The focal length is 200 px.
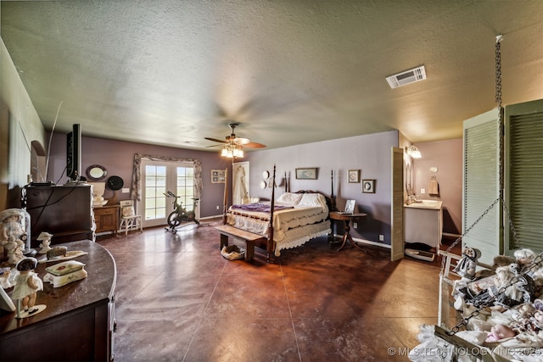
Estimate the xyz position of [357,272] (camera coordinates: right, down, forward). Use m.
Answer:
(1.33, 1.41, 3.08)

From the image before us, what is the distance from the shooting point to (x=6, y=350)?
2.39 feet

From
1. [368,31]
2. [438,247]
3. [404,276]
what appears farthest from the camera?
[438,247]

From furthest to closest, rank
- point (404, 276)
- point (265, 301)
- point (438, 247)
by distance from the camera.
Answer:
1. point (438, 247)
2. point (404, 276)
3. point (265, 301)

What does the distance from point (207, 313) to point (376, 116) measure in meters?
3.60

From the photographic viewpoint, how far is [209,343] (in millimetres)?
1726

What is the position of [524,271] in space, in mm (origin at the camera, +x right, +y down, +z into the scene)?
(1512, 542, 1192)

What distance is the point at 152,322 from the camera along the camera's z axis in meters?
1.96

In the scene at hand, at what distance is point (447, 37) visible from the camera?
4.70 feet

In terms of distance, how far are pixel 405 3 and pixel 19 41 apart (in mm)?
2710

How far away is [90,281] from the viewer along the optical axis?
111 cm

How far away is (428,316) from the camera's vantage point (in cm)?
207

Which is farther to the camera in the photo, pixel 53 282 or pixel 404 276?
pixel 404 276

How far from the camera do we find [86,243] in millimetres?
1789

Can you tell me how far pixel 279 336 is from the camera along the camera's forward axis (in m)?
1.80

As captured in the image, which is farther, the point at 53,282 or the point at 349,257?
the point at 349,257

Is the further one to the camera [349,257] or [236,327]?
[349,257]

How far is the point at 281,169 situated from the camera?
627cm

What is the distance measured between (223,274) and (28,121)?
10.5ft

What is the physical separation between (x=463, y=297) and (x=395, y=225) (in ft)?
7.89

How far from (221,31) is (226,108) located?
1.54m

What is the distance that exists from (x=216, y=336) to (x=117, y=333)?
90 centimetres

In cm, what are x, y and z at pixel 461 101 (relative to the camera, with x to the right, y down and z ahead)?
(244, -103, 257)
